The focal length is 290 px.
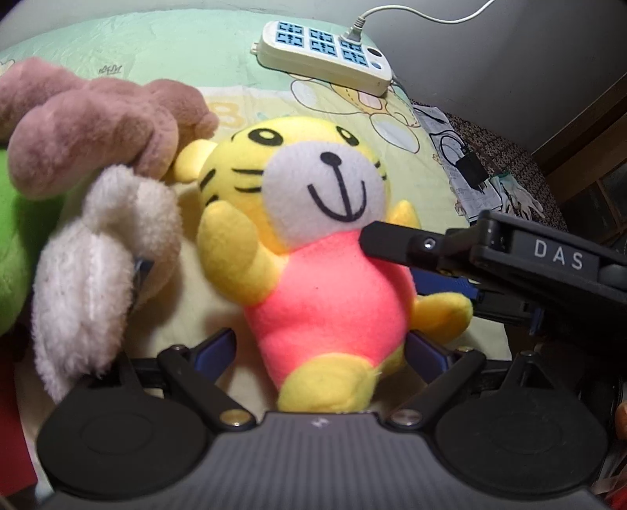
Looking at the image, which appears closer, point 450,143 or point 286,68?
point 286,68

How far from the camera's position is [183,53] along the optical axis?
0.245 m

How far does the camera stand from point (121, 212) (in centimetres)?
9.1

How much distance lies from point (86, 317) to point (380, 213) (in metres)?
0.137

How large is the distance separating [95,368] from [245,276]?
0.069 metres

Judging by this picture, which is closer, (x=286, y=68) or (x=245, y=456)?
(x=245, y=456)

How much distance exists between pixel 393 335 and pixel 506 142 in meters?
0.969

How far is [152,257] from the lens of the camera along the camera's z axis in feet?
0.373

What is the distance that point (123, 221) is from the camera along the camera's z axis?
9.4cm

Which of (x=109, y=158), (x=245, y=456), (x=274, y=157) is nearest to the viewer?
(x=245, y=456)

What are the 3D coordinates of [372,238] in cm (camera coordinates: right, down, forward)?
(2.2, -1.0, 13.2)

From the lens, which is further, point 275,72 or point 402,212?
point 275,72

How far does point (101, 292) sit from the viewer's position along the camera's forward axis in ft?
0.245

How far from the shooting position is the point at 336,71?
28.8cm

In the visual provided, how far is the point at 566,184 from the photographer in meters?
0.857

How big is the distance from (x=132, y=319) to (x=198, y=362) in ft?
0.261

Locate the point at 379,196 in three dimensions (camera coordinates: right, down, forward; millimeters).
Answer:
(29, -33, 148)

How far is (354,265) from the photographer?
13.0cm

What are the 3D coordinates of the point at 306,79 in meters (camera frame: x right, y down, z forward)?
(-0.020, -0.209, 0.291)

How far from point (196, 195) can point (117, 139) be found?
100 millimetres

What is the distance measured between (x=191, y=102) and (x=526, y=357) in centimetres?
22.5

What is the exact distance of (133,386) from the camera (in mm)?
68

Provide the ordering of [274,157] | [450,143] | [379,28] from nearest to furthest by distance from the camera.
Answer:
[274,157], [379,28], [450,143]
